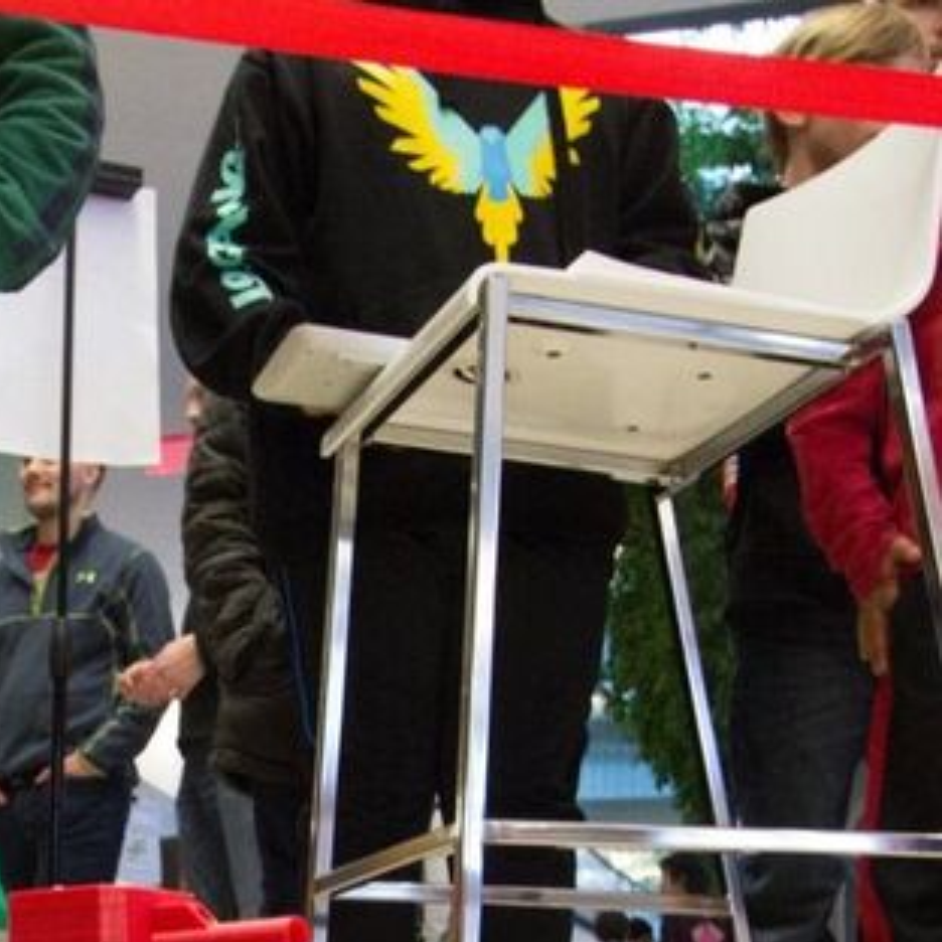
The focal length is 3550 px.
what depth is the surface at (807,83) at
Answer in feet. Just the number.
6.9
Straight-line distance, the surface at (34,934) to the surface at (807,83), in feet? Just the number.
3.0
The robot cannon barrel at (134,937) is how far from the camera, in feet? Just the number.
4.6
